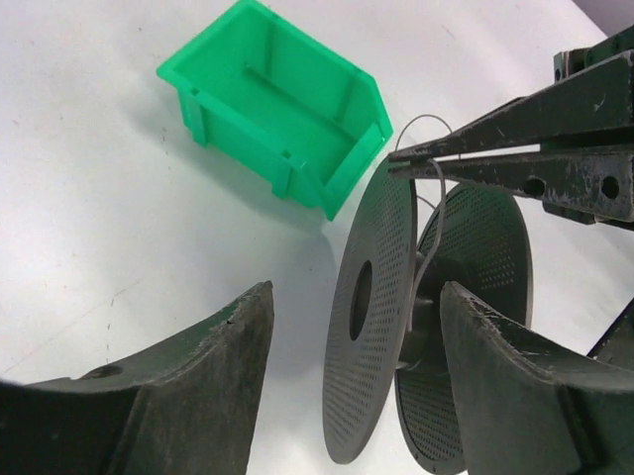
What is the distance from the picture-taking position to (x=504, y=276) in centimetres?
22.5

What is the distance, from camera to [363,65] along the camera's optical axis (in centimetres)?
48.9

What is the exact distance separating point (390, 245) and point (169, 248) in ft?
0.746

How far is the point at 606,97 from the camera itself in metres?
0.122

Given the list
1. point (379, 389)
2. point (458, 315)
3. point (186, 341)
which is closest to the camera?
point (186, 341)

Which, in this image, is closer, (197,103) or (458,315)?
(458,315)

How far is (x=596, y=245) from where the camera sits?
455 mm

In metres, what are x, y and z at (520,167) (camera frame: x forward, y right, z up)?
(0.160, 0.080, 0.027)

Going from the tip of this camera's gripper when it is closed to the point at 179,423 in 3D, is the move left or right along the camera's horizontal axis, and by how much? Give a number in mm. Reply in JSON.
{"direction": "left", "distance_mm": 37}

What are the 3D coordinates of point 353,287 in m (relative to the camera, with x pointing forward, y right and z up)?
(0.274, 0.024, -0.032)

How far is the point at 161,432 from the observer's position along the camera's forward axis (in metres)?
0.069

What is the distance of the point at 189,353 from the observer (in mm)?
87

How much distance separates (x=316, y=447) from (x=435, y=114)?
36.8cm

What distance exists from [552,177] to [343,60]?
0.917 feet

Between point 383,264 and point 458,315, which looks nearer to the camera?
point 458,315

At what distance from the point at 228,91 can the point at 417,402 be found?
13.57 inches

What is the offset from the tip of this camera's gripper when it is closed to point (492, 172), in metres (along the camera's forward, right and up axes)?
(0.022, 0.059, 0.046)

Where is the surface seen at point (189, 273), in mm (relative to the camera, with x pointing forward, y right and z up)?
(373, -106, -31)

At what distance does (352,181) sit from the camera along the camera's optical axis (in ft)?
1.288

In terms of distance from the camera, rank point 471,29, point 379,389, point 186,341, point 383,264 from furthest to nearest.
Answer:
point 471,29 > point 383,264 > point 379,389 > point 186,341

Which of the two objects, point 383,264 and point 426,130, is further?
point 426,130

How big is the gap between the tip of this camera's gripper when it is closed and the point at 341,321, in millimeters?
142

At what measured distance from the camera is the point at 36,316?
34.4cm

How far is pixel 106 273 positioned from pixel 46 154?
122 mm

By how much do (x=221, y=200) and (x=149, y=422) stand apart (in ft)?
1.141

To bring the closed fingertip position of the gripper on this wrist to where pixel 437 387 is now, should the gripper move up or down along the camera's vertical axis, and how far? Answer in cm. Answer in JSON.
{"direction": "down", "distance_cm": 7.2}

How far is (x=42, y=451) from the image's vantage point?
4.9 centimetres
